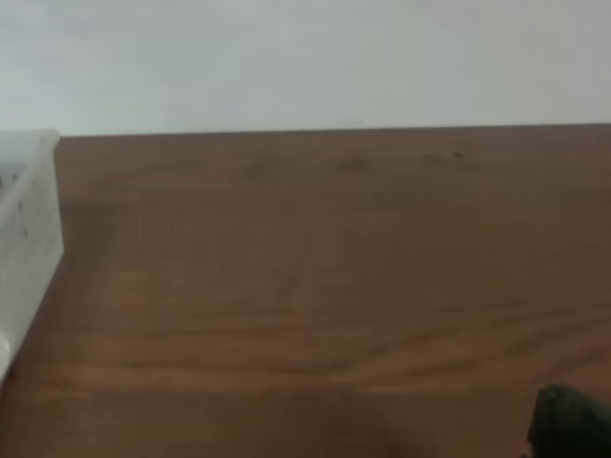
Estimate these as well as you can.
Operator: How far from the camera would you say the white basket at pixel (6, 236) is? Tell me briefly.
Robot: In this image, the depth of the white basket at pixel (6, 236) is roughly 315mm.
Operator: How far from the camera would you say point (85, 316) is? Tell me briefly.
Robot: In this image, the depth of point (85, 316) is roughly 369mm.
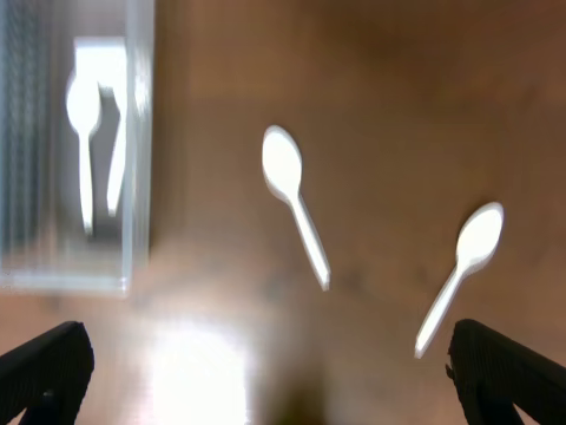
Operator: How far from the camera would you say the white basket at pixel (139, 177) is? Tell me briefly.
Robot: In this image, the depth of the white basket at pixel (139, 177) is roughly 398mm.
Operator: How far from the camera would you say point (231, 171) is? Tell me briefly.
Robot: In this image, the depth of point (231, 171) is roughly 414mm.
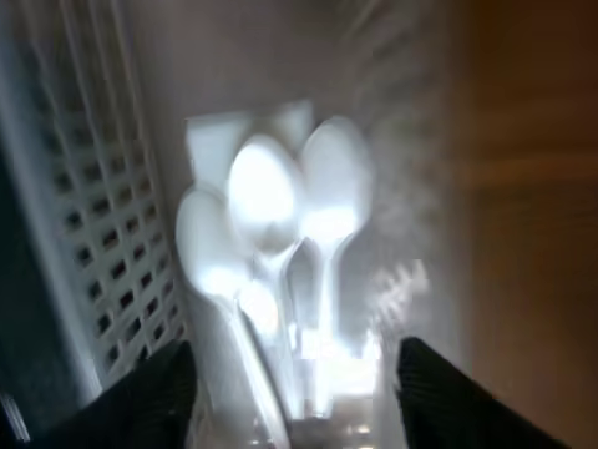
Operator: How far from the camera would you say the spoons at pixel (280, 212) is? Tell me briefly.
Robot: In this image, the depth of the spoons at pixel (280, 212) is roughly 208mm.
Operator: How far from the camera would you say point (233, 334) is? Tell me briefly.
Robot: In this image, the depth of point (233, 334) is roughly 239mm.
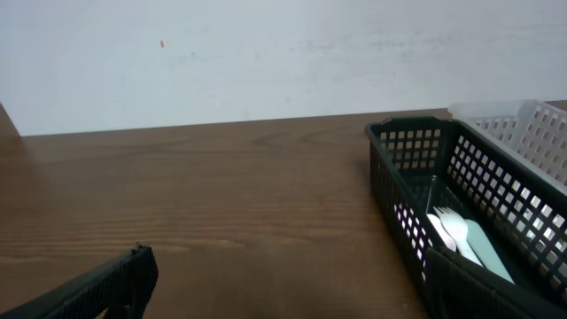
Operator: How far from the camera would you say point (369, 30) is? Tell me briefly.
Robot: In this image, the depth of point (369, 30) is roughly 536mm.
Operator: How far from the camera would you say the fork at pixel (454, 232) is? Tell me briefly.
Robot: In this image, the depth of the fork at pixel (454, 232) is roughly 310mm.
